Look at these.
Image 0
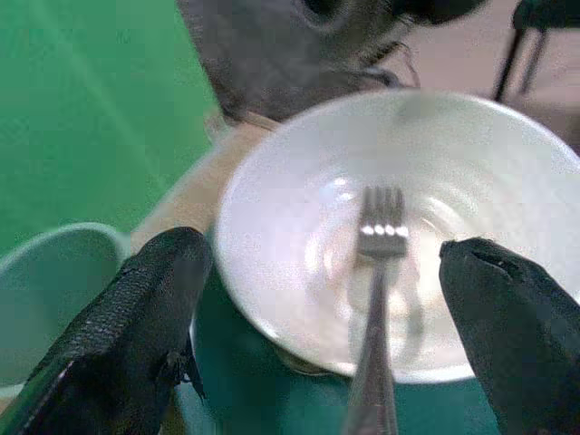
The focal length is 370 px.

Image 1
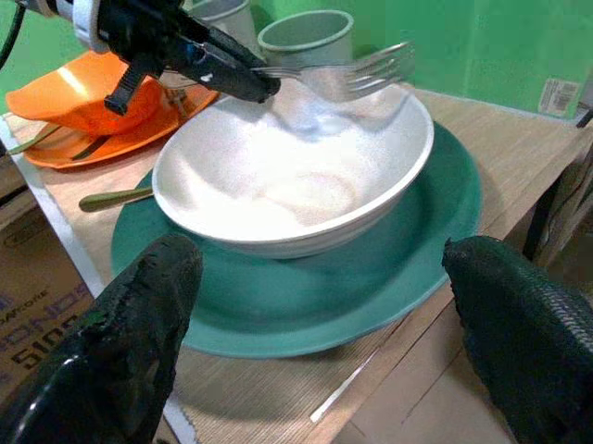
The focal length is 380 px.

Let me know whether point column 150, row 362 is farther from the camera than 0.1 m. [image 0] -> No
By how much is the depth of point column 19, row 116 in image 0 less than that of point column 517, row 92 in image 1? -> 0.095 m
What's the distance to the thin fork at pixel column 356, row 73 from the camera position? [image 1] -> 0.237 m
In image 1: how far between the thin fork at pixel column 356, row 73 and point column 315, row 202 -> 0.086 m
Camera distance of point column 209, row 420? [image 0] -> 0.172 m
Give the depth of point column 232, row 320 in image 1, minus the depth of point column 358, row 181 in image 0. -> -0.031 m
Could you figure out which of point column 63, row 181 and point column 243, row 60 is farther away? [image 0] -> Point column 243, row 60
